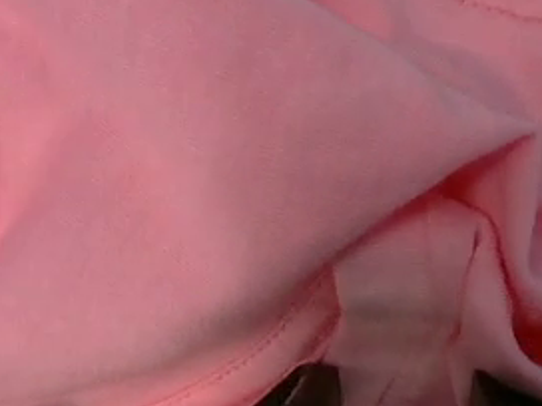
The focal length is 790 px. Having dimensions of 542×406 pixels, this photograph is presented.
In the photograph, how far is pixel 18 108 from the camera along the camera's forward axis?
0.13m

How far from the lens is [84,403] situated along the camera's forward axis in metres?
0.15

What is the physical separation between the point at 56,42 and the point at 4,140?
0.02 metres

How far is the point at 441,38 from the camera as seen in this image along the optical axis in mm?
134

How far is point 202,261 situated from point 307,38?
0.04 metres

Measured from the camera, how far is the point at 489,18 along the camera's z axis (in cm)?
13.3

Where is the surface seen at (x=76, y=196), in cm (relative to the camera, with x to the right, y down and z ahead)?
(-2.9, -0.1, 12.6)

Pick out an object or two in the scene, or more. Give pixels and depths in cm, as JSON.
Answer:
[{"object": "t-shirt", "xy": [152, 160], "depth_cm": 12.1}]

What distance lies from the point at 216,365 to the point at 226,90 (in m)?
0.05

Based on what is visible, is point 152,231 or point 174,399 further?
point 174,399

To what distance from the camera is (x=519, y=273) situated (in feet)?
0.40

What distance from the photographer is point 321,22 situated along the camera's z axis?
11.7 centimetres

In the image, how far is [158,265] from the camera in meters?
0.12

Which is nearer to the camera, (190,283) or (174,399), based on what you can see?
(190,283)

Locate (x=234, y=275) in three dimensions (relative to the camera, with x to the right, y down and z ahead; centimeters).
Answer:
(-0.5, 1.1, 12.2)

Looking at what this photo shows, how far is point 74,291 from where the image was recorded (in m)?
0.13

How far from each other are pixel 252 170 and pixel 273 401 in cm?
3.5
